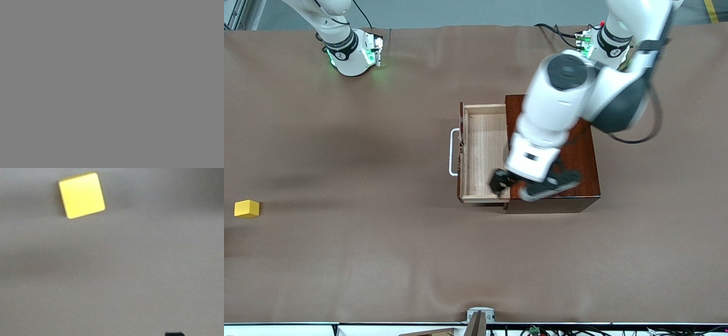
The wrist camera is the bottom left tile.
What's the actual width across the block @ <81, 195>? Something like 5.4 cm.
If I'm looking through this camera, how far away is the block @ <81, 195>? Looks like 47.9 cm.
